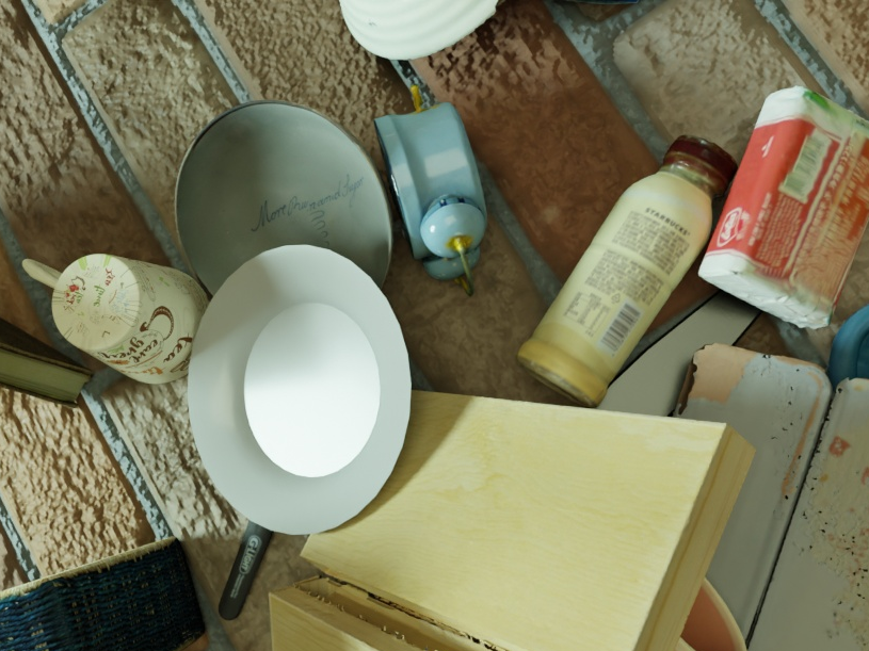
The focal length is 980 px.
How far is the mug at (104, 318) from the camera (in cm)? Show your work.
Edges: (22, 263), (201, 317)
Actual span ≈ 12.1 cm
Span in pixels = √((201 − 22)² + (317 − 263)²) = 187 px
Depth = focal length × actual span / span in pixels = 980 × 12.1 / 187 = 63.4 cm
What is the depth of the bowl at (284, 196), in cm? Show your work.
Edges: (174, 207), (390, 209)
Actual span ≈ 13.5 cm
Span in pixels = √((390 − 174)² + (209 − 207)²) = 216 px
Depth = focal length × actual span / span in pixels = 980 × 13.5 / 216 = 61.2 cm
